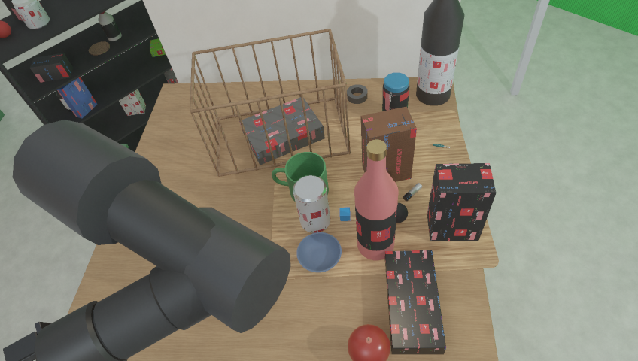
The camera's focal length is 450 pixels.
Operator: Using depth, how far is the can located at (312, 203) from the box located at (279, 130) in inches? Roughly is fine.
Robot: 11 inches
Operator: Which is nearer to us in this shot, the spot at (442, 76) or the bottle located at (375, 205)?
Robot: The bottle located at (375, 205)
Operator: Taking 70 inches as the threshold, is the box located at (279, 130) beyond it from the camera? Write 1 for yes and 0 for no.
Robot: 0
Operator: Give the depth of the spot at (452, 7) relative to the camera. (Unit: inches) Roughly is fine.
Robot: 38 inches
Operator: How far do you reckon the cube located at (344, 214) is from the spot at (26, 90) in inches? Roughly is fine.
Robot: 64 inches
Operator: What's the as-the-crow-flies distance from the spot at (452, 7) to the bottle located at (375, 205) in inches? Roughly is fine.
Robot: 20 inches
